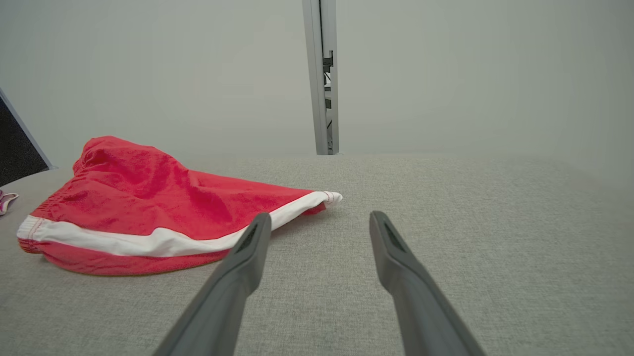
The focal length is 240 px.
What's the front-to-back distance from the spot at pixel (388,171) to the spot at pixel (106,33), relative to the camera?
9.9 inches
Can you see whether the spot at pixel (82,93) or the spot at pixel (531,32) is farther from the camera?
the spot at pixel (82,93)
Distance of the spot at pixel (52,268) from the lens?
8.7 inches
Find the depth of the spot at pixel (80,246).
7.9 inches
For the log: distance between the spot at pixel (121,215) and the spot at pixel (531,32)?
31.0 inches
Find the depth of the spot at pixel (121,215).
8.8 inches
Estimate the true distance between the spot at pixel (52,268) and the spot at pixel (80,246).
2.3 inches
